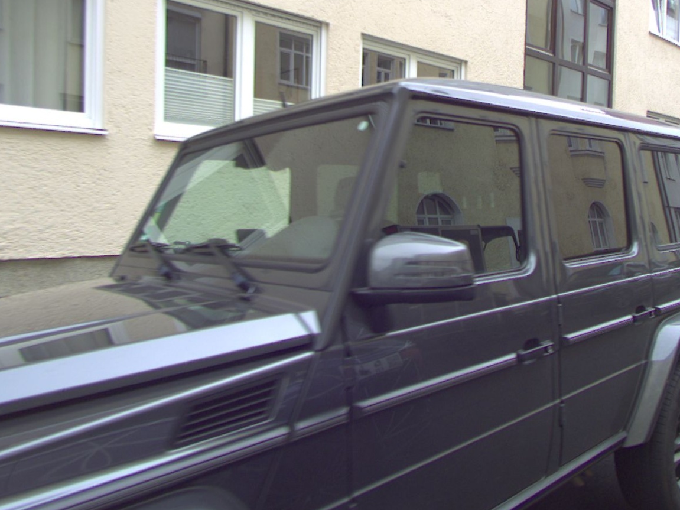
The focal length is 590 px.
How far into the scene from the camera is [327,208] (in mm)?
3196

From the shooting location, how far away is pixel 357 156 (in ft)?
11.1

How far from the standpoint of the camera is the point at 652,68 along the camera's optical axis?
10.6 metres

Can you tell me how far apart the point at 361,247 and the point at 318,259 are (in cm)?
32

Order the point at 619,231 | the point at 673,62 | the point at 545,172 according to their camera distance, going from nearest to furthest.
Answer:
1. the point at 545,172
2. the point at 619,231
3. the point at 673,62

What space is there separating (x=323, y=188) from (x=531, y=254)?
1143 mm

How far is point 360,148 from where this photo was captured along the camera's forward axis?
3.18 meters

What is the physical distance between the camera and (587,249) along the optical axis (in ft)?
8.94

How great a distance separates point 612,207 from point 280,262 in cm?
165

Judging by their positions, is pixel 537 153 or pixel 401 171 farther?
pixel 537 153

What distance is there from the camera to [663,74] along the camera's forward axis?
35.4ft

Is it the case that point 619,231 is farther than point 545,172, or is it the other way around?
point 619,231

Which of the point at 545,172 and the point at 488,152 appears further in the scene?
the point at 488,152

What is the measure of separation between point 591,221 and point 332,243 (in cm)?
129

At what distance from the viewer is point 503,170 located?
2.25 m

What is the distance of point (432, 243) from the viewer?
2.53 meters

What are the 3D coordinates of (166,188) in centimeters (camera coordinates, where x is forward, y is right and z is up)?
(274, -80, 30)

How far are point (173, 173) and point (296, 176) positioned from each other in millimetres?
718

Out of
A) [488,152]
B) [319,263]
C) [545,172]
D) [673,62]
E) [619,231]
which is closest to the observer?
[545,172]

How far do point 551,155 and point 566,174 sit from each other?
262mm

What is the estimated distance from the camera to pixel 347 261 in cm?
299

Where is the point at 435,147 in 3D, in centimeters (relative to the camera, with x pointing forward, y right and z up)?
(150, 25, 27)

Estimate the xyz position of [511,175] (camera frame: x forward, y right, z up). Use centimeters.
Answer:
(223, 66, 30)
